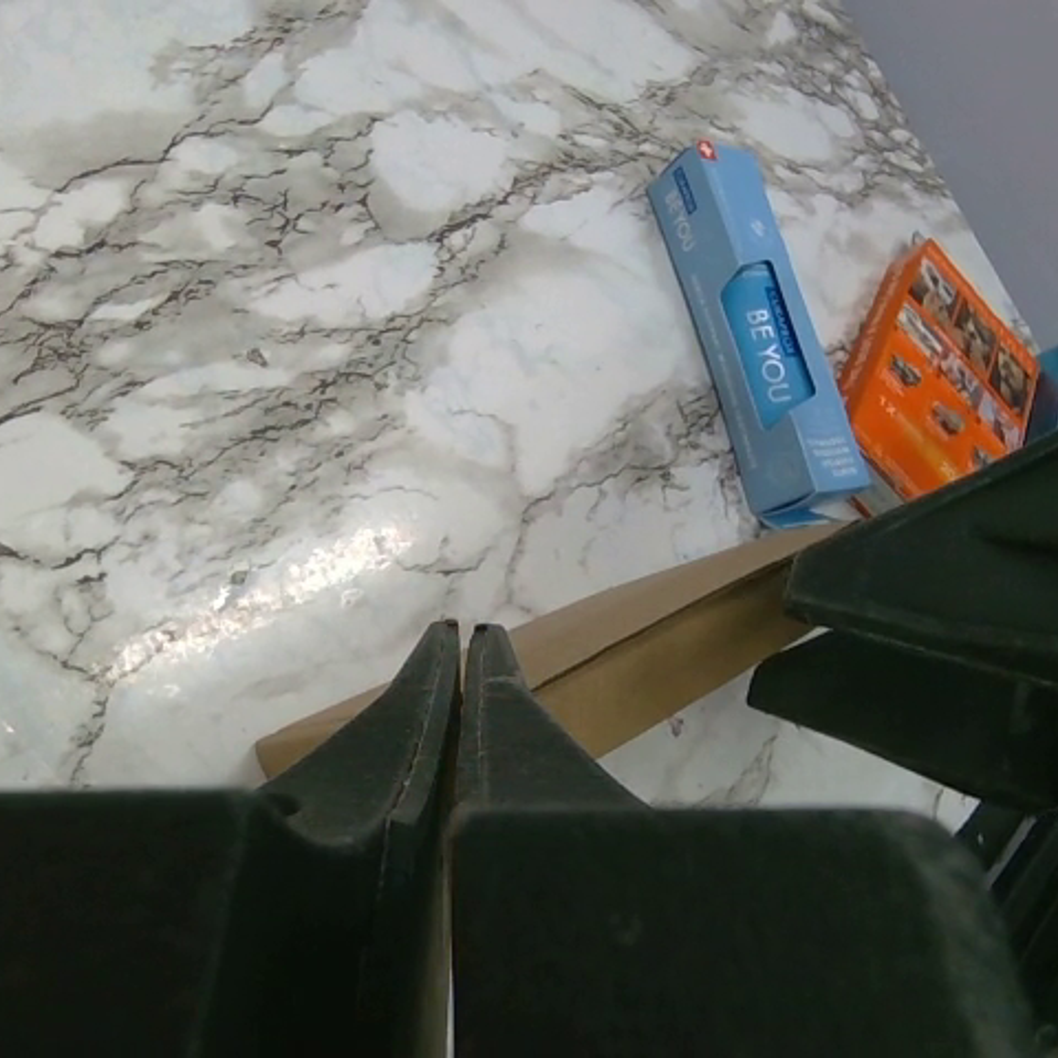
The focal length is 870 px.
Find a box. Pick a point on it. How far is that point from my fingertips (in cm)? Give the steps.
Where the fingertips would meet: at (466, 648), depth ≈ 14.9 cm
Box: at (794, 446), depth ≈ 33.5 cm
Ahead = object depth - fingertip depth = 33.5 - 14.9 = 18.6 cm
Right of the fingertips ≈ 11.9 cm
Down from the fingertips ≈ -5.5 cm
Total distance = √(ahead² + right² + down²) = √(18.6² + 11.9² + (-5.5)²) = 22.8 cm
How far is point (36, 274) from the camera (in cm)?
23.6
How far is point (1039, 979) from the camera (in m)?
0.344
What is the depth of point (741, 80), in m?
0.462
